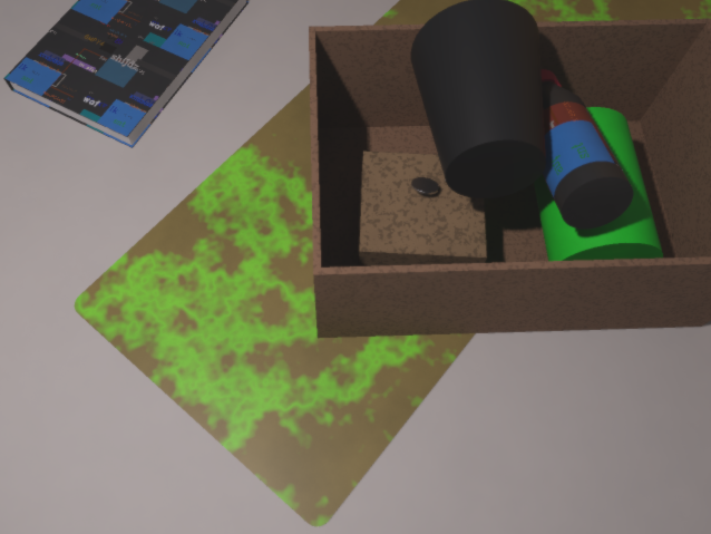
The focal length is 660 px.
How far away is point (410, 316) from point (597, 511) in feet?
0.612

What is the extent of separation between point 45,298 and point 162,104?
0.660ft

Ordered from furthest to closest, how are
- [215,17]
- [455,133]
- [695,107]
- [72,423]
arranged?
[215,17]
[695,107]
[72,423]
[455,133]

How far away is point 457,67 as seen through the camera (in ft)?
1.386

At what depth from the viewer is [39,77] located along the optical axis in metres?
0.585

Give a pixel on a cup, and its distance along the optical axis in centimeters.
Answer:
(483,95), 40.9 centimeters

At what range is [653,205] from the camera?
564mm

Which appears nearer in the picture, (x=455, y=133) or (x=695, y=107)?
(x=455, y=133)

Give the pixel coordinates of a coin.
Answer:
(425,185)

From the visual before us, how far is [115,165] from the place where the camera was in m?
0.569

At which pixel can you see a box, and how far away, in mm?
(416,215), 491 mm

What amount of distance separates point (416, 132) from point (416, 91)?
4.7 centimetres

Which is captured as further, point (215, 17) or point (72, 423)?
point (215, 17)

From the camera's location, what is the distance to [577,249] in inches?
18.15

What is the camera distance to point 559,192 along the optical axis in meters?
0.421

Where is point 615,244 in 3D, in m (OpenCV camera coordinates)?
(0.176, -0.015, 0.452)

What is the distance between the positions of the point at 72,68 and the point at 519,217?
41.9 centimetres

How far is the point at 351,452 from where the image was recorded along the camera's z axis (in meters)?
0.474

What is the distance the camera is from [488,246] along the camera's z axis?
543 millimetres

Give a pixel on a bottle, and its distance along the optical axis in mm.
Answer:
(580, 162), 416 mm

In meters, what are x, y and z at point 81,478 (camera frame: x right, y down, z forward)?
(-0.193, 0.149, 0.460)
